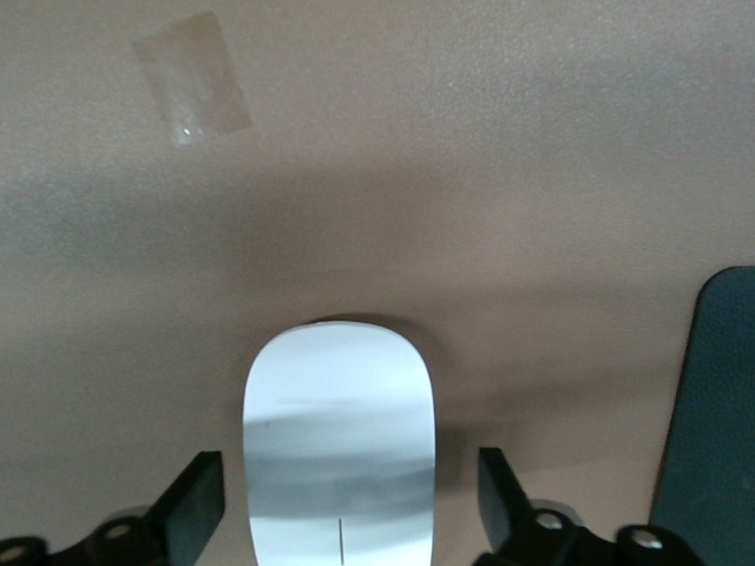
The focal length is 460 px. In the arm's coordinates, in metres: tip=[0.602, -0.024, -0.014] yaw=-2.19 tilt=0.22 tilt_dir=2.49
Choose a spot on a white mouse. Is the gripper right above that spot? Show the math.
White mouse: at (340, 448)
Going straight down, the gripper lands at: (352, 460)
Gap right in the image ≈ -0.002 m
Gap up in the image ≈ 0.020 m
Image right, in the arm's axes = (cos(yaw), sin(yaw)) = (cos(-2.19), sin(-2.19)) = (-0.580, -0.814)
Image up, in the arm's axes = (-sin(yaw), cos(yaw)) = (0.814, -0.580)
Move = gap right × image right + gap up × image up = -0.002 × (-0.580, -0.814) + 0.020 × (0.814, -0.580) = (0.017, -0.010) m
Goal = tip + move = (0.602, -0.024) + (0.017, -0.010) = (0.619, -0.034) m
Distance to move = √(0.017² + (-0.010)²) = 0.01972 m
Lined up (within 0.02 m)? 0.01972 < 0.02, so yes
